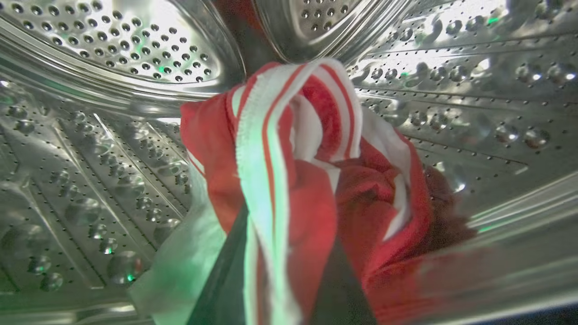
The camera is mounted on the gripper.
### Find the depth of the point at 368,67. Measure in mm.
289 mm

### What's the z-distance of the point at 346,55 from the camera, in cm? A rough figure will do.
31 cm

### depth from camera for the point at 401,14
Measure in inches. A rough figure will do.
10 in

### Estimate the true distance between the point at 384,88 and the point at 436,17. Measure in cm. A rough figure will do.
9 cm

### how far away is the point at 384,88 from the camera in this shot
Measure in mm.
262 mm

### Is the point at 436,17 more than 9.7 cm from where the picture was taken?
yes

